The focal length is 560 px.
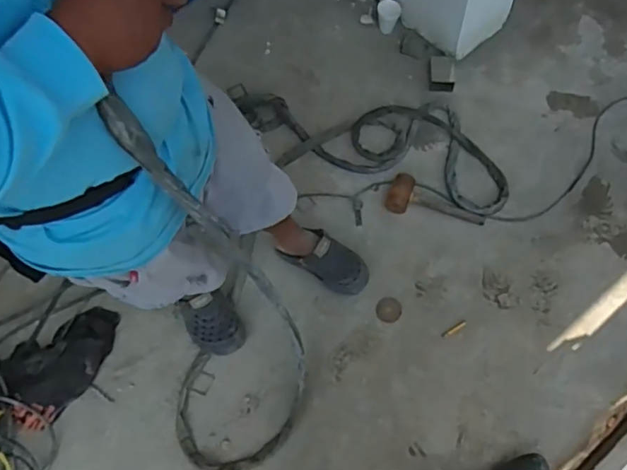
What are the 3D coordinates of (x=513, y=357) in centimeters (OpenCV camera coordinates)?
(51.2, 31.5, 137.7)

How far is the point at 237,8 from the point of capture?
1827mm

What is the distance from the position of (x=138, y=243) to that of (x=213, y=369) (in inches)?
28.60

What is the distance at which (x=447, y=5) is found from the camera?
62.66 inches

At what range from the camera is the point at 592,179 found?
5.121 feet

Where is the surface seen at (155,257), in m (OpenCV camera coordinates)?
(-0.217, 0.032, 0.792)

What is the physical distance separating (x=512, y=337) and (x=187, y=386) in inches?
32.63

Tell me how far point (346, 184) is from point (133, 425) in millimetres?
830

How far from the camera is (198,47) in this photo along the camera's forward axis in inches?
70.57

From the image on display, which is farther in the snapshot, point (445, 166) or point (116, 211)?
point (445, 166)

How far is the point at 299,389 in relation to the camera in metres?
1.34

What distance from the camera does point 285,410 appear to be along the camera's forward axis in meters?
1.37

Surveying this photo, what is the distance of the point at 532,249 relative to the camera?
1485 mm

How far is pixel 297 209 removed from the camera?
1575 mm

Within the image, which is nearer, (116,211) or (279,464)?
(116,211)

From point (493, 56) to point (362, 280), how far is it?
879 mm

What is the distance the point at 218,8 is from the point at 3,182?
1499 millimetres

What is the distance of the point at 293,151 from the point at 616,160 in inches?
37.83

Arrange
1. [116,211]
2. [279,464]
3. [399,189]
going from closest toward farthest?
[116,211] → [279,464] → [399,189]

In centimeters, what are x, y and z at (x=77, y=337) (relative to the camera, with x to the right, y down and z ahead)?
(-57.8, 25.3, 142.8)

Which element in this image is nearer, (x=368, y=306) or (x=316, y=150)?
(x=368, y=306)

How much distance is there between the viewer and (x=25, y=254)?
2.449 feet

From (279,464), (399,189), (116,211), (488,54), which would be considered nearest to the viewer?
(116,211)
